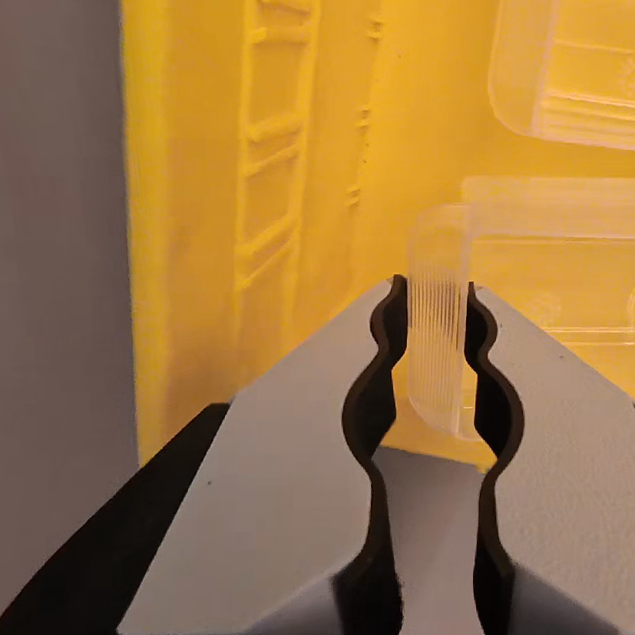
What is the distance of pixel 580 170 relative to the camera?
172 millimetres

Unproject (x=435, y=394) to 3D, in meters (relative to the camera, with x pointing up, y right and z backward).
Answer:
(-0.018, 0.028, -0.139)

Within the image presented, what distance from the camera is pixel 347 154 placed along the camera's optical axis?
0.17 metres

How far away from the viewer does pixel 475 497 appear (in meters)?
0.23

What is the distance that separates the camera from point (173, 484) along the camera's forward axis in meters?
0.09

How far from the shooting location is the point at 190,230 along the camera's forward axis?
11.1 centimetres

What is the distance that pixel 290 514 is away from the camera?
78 mm

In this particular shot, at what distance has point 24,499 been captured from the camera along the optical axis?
29.0cm

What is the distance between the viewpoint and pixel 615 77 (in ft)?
0.52

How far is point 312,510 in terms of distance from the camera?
7.8 centimetres
